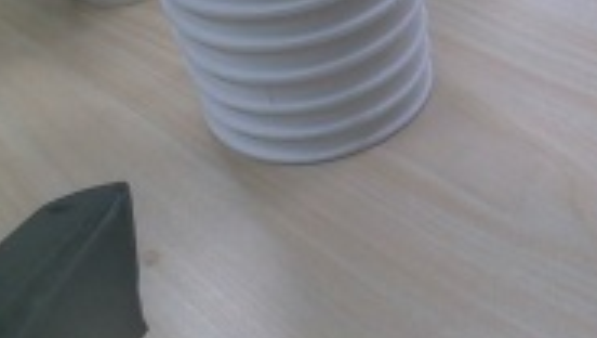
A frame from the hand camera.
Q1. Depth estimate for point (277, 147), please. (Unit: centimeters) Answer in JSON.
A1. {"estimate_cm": 23.5}

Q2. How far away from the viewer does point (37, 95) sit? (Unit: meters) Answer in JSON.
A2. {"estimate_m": 0.298}

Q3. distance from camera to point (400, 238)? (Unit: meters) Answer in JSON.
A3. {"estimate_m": 0.208}

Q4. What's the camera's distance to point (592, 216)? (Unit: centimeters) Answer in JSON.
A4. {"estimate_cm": 20.1}

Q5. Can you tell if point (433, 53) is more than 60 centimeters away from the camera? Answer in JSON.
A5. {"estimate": false}

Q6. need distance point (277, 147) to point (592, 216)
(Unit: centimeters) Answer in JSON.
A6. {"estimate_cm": 10.1}

